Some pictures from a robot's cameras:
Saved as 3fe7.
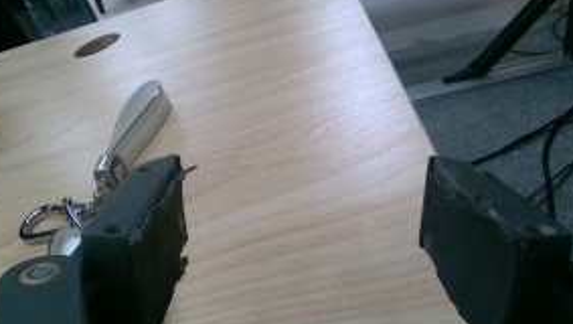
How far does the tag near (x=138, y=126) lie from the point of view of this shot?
24.5 cm
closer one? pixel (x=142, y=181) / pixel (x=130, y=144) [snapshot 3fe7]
pixel (x=142, y=181)
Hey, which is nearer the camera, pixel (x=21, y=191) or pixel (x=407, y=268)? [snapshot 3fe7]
pixel (x=407, y=268)
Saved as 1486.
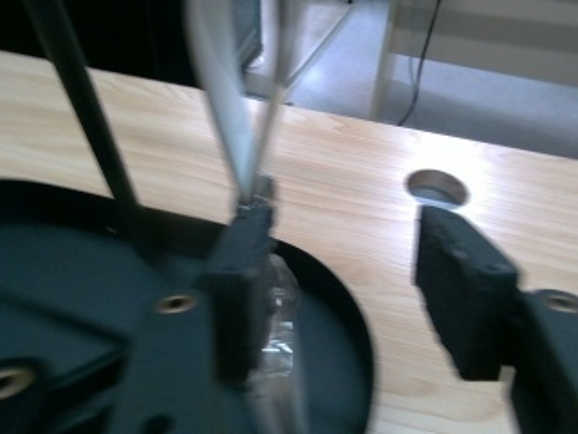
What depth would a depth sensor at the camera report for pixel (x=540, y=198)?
29.9 cm
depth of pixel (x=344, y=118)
38.0 cm
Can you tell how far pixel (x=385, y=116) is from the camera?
166.3 cm
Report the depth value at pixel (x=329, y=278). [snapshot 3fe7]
15.2 cm
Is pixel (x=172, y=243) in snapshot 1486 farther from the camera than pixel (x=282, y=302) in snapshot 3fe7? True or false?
true
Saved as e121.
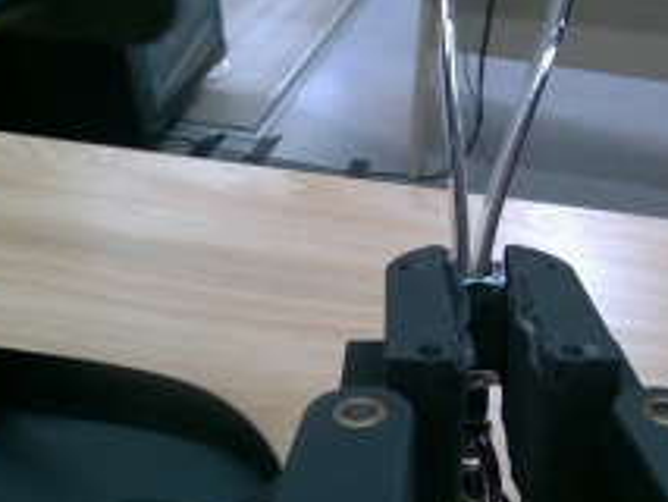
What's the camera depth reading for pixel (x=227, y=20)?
255.3 cm
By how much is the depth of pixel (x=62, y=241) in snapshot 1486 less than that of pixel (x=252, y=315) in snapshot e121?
7.9 cm
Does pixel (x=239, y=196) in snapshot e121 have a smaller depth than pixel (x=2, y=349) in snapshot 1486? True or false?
false
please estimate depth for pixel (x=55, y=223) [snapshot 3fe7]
21.7 cm
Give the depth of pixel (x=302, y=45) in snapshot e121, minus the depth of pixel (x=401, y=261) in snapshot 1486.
212.9 cm
